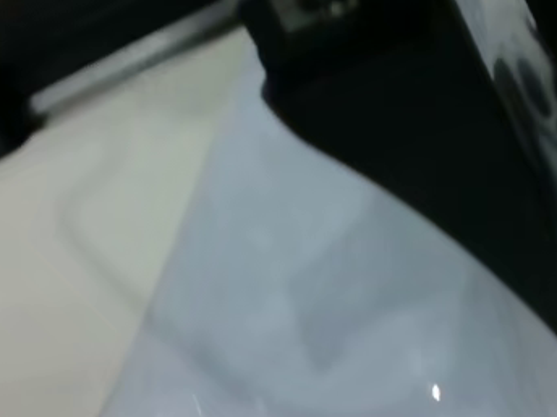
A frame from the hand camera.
Operator: Distance from the point at x=141, y=398 to the point at x=308, y=340? [centimetres]
Robot: 5.6cm
Operator: The point at x=326, y=377 — depth? [centimetres]
Robot: 27.1cm
Operator: Could you tell me how far apart the point at x=314, y=256 and the point at x=280, y=336 really are? [centimetres]
Robot: 2.6cm
Operator: Report the depth value at the point at x=267, y=188. [centimetres]
Robot: 30.9cm
Operator: what depth is the point at x=141, y=398 at
[centimetres]
Robot: 29.6cm
Operator: Less than 10cm from the camera: is that where the point at x=255, y=408 is? (yes/no)
Robot: No
